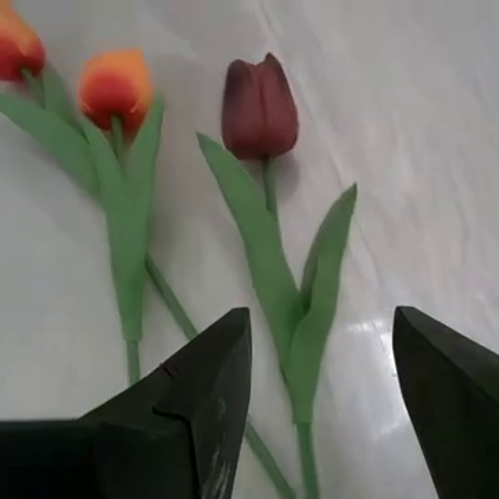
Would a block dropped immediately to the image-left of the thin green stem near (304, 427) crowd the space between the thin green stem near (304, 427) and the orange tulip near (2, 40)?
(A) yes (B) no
(A) yes
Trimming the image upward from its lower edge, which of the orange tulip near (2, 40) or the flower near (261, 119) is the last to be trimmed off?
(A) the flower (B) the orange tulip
(B) the orange tulip
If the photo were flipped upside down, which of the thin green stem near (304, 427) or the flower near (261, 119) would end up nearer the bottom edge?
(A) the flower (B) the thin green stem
(A) the flower
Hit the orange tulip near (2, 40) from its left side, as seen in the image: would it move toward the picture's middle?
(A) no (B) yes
(B) yes
